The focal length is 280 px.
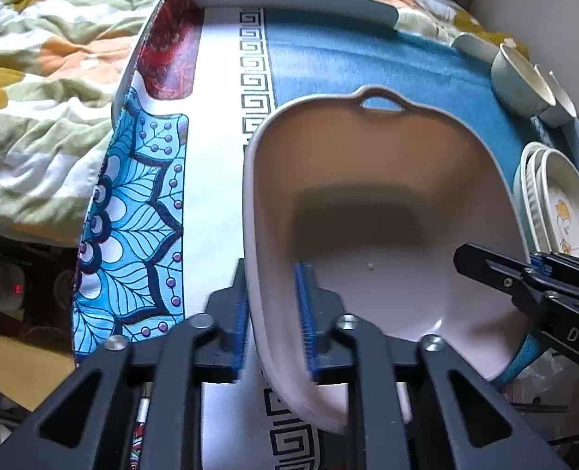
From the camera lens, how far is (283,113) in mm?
120

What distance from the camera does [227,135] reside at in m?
0.177

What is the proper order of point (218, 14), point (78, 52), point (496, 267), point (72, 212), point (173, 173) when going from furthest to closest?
point (78, 52), point (72, 212), point (218, 14), point (173, 173), point (496, 267)

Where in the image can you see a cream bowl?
(522,84)

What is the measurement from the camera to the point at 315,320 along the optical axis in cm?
8.7

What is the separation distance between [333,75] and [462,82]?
0.191 meters

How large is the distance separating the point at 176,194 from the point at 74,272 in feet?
2.436

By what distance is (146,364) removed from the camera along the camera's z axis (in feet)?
0.219

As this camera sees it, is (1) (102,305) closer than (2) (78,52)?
Yes

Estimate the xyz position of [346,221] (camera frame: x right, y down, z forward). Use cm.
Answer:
(3.6, -0.8, 17.8)

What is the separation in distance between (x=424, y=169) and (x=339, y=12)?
223mm

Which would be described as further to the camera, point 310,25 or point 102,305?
point 310,25

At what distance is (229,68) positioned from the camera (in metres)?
0.198

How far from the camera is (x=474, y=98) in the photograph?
10.33 inches

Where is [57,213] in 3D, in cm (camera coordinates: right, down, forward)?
(-32.9, -1.8, 30.6)

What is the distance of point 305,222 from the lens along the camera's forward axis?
173 millimetres

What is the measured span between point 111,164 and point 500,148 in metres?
0.357

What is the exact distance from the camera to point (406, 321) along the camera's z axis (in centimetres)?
16.4
